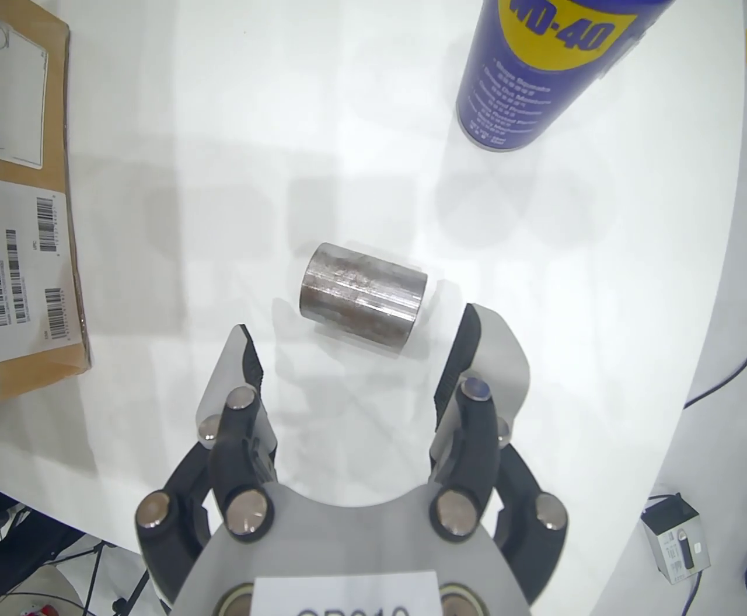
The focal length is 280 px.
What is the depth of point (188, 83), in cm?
14.8
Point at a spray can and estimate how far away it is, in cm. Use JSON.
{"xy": [544, 69], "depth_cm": 7.3}
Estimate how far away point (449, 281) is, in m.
0.145
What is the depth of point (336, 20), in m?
0.131
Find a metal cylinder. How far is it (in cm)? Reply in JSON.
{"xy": [363, 304], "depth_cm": 11.8}
